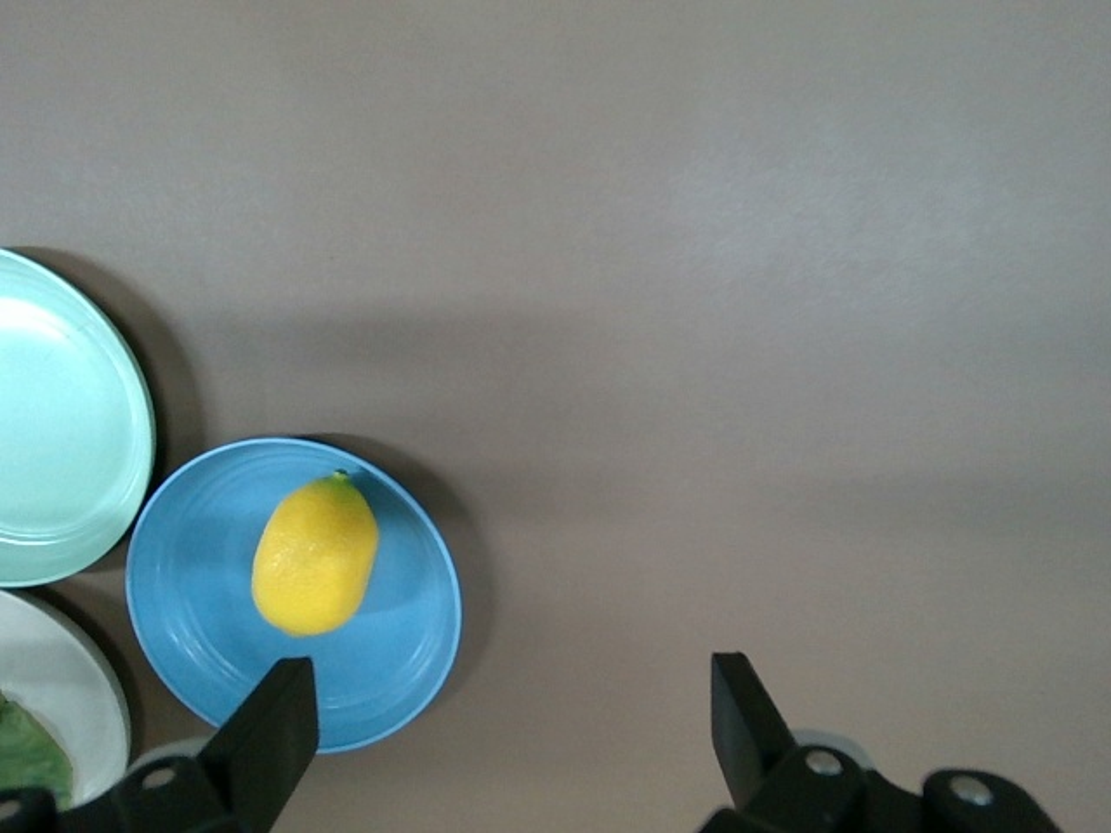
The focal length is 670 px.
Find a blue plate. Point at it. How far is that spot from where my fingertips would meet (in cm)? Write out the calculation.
Where the fingertips would meet: pixel (515, 663), depth ≈ 16.4 cm
Blue plate: pixel (403, 634), depth ≈ 40.4 cm
Ahead = object depth - fingertip depth = 40.4 - 16.4 = 24.0 cm
Right of the fingertips ≈ -8.3 cm
Down from the fingertips ≈ 7.0 cm
Total distance = √(ahead² + right² + down²) = √(24.0² + (-8.3)² + 7.0²) = 26.3 cm
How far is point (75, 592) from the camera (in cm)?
42.2
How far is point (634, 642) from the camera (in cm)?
40.9
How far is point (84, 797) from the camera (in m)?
0.434
